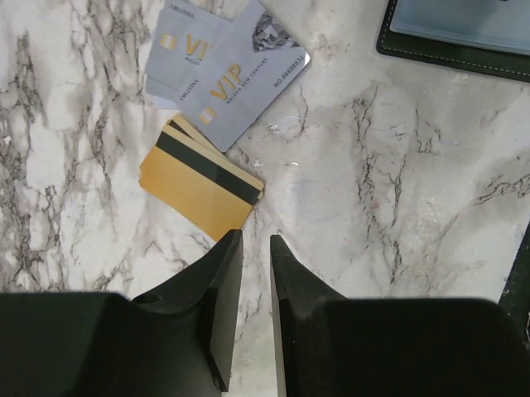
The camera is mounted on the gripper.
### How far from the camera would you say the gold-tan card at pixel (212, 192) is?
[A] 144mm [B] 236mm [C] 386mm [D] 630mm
[B]

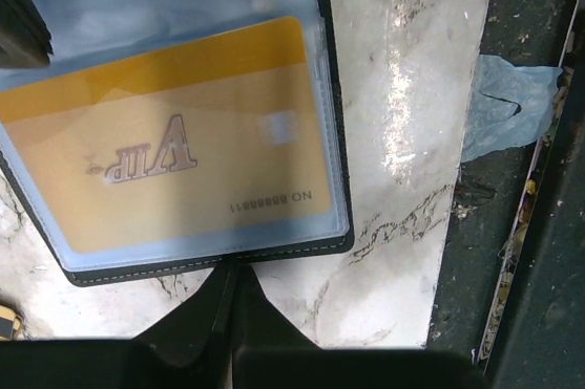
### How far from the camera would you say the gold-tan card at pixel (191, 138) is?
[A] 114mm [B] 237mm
[A]

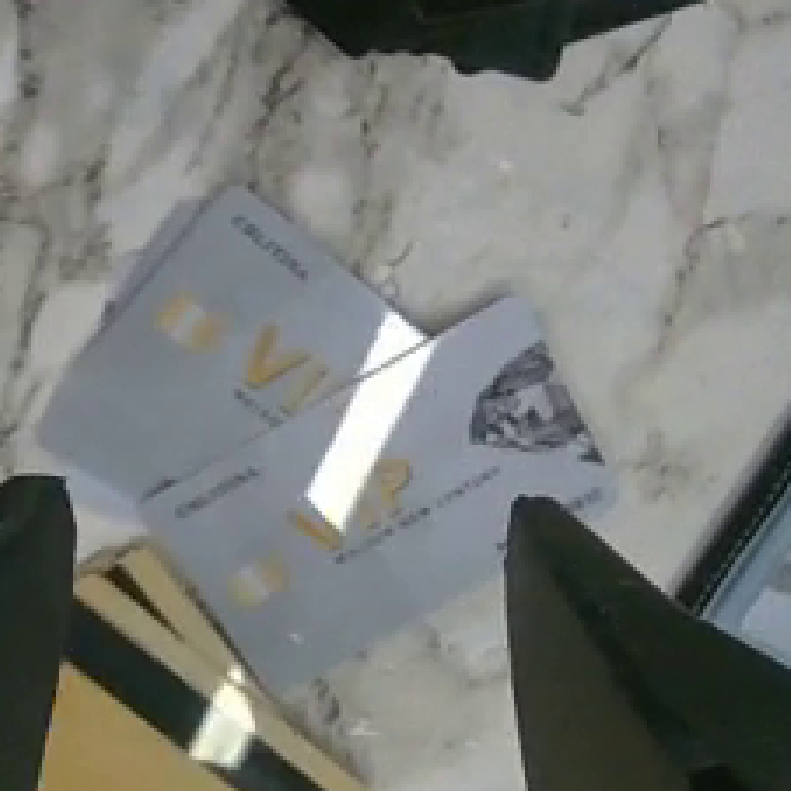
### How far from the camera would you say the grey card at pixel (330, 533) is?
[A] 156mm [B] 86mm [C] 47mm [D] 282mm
[D]

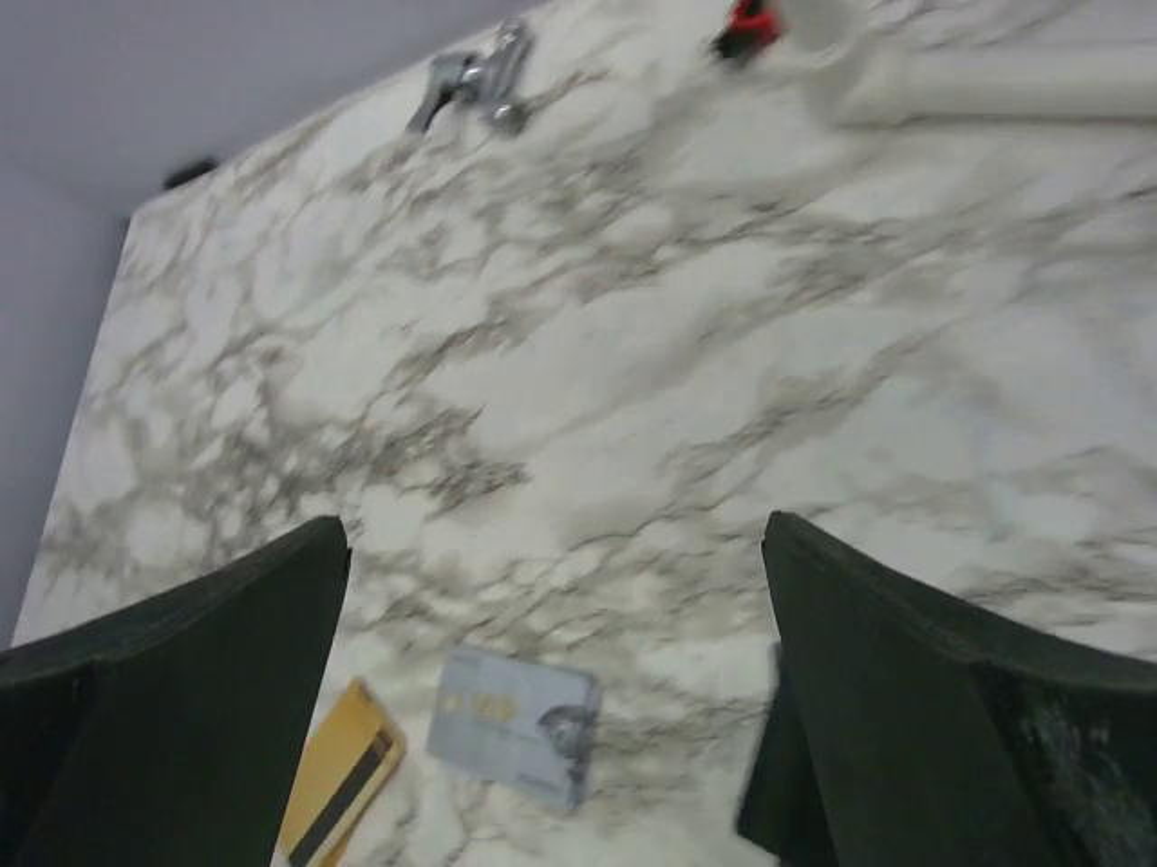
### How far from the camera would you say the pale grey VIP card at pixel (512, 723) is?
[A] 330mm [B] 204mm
[A]

